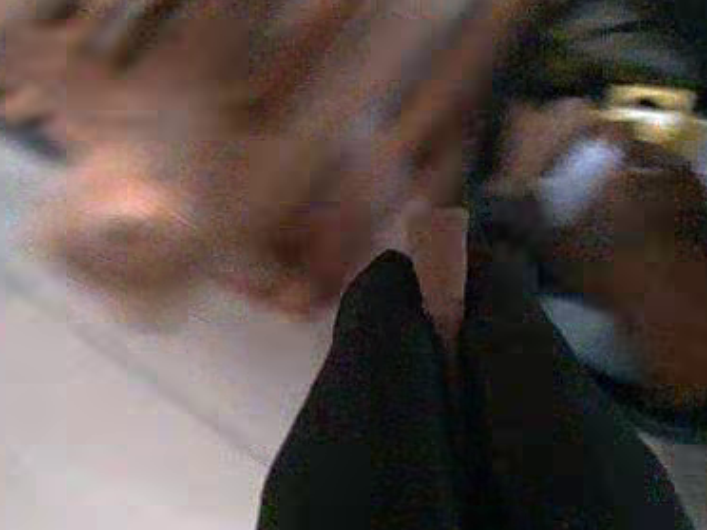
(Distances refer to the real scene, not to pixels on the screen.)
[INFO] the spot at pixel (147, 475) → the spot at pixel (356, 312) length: 65 cm
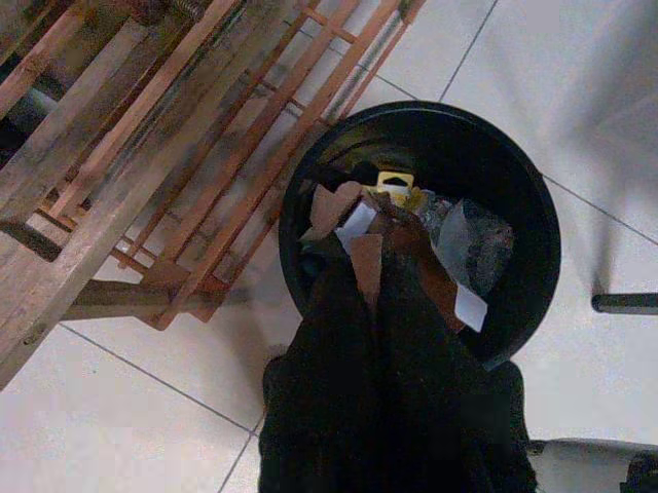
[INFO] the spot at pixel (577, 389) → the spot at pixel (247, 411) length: 50 cm
